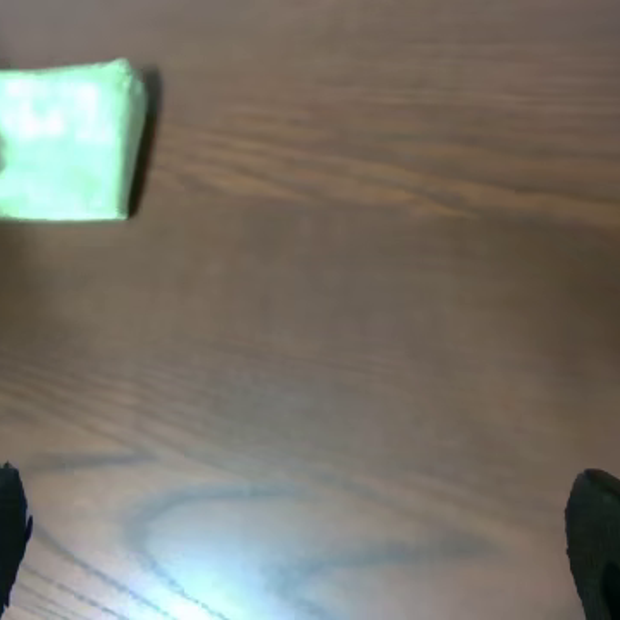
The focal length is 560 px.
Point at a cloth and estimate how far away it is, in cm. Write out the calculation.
Pixel: (37, 130)
Edges: (34, 71), (34, 219)
Span in the image = 219 - 71 = 148 px
Physical span: about 10.7 cm
Distance from the camera = focal length * physical span / span in the image = 560 * 10.7 / 148 = 40.5 cm
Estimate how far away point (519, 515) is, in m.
0.282
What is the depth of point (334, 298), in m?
0.342
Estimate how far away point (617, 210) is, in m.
0.314
